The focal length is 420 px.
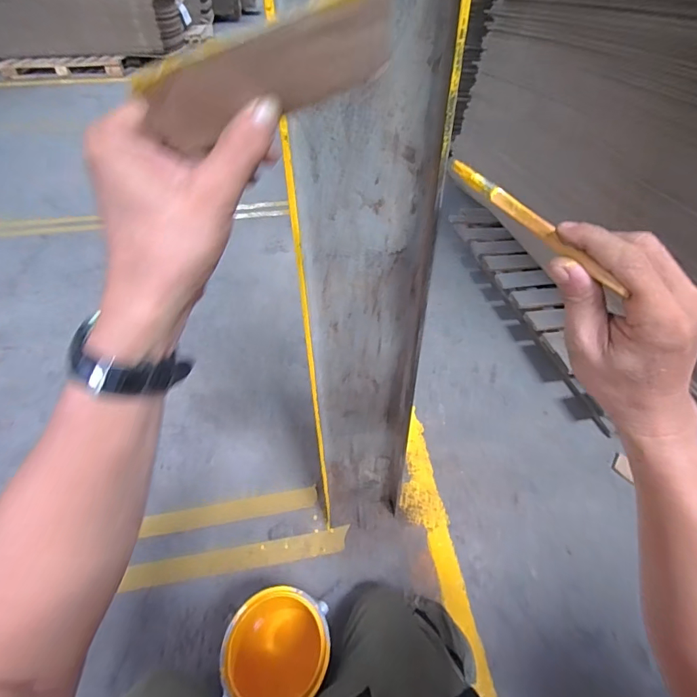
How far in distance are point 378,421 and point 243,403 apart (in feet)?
1.864

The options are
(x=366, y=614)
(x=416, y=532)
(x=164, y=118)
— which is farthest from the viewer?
(x=416, y=532)

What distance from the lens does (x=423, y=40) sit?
333 millimetres

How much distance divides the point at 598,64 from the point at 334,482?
1396 millimetres

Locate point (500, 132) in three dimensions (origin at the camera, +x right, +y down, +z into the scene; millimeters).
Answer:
(641, -916, 1678)

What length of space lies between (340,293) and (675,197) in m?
1.018

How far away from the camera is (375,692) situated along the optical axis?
59.1cm

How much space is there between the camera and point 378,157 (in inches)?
15.87

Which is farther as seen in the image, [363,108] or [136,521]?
[363,108]

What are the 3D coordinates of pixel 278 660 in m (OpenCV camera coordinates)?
(-0.118, 0.529, 0.756)

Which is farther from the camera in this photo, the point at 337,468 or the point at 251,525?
the point at 251,525

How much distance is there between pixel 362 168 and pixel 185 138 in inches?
8.96

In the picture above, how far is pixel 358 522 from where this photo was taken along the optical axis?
0.934 m

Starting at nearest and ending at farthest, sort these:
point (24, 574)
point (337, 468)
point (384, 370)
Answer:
point (24, 574) < point (384, 370) < point (337, 468)

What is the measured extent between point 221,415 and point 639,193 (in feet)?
4.352

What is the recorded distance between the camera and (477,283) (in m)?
1.562

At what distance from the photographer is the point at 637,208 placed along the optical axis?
114.4cm

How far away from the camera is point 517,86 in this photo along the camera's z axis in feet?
5.039

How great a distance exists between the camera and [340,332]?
0.573 meters

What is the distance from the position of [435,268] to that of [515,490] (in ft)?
2.909

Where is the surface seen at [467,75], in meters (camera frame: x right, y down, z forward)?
(0.575, -1.330, 1.913)

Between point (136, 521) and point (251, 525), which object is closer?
point (136, 521)

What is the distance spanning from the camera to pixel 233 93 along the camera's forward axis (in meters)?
0.203
